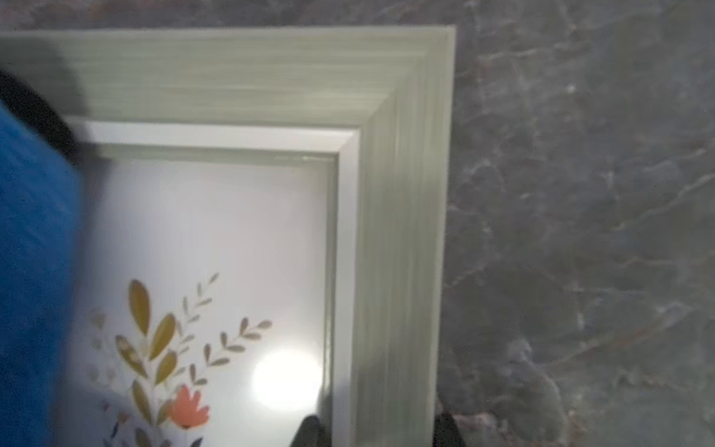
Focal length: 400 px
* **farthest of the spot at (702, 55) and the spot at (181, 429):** the spot at (181, 429)
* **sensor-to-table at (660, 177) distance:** 3.3 in
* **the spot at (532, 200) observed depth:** 3.5 in
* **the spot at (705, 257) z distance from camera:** 3.3 in
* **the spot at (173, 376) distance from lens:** 4.0 in
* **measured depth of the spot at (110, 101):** 3.7 in
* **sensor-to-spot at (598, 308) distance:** 3.5 in
